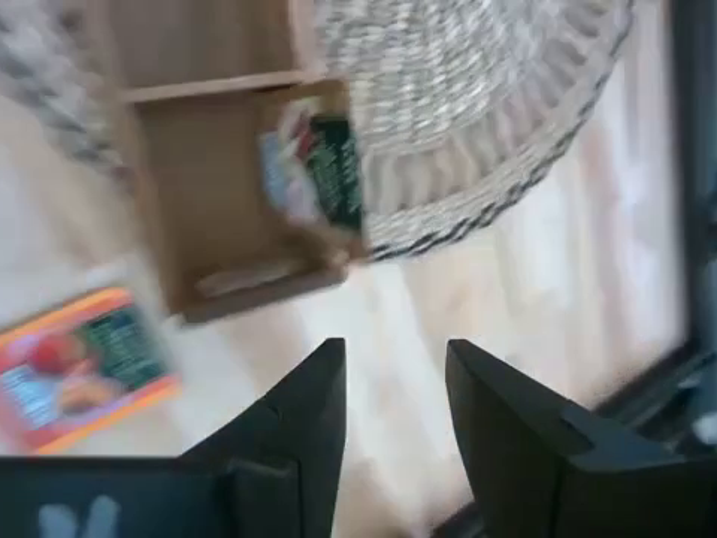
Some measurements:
Estimate depth: pixel (x=381, y=366). Use inches.
12.2 inches
Which is closer to the camera if you compare pixel (x=656, y=192) and pixel (x=244, y=35)?
pixel (x=244, y=35)
Between pixel (x=516, y=489) and pixel (x=368, y=151), how far is it, in inches?
8.4 inches
Determine the distance from pixel (x=381, y=366) to pixel (x=3, y=407). Use inches.
7.9 inches
